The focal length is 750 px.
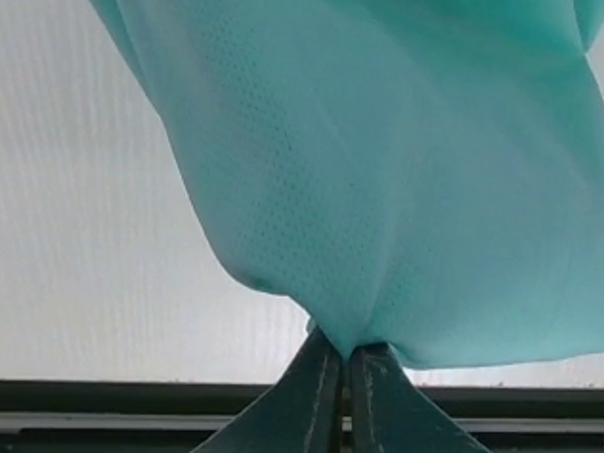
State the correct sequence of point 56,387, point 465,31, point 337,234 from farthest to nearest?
1. point 56,387
2. point 465,31
3. point 337,234

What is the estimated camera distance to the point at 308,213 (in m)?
0.132

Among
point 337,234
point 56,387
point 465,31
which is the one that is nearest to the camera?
point 337,234

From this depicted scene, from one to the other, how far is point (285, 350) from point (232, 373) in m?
0.028

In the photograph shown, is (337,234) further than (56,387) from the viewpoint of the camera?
No

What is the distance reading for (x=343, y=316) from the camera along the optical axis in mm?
129

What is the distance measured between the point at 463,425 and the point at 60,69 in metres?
0.236

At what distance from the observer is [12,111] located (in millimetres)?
274

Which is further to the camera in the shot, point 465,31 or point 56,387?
point 56,387

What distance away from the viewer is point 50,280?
0.311 metres

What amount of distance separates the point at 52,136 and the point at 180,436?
0.510 feet

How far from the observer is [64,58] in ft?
0.868

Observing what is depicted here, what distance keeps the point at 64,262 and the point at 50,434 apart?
0.310 feet

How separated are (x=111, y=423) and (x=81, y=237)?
0.099 m

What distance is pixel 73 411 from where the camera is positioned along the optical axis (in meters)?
0.348

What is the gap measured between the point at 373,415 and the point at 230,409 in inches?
10.51

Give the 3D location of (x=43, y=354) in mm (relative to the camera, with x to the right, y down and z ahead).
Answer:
(-113, 56, 330)

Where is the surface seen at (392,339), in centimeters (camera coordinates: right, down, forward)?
(1.7, 2.1, 13.8)

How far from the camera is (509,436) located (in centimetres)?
35.6

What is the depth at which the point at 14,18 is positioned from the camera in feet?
0.845

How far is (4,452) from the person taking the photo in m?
0.353

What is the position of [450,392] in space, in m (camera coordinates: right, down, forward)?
(0.068, 0.078, 0.345)
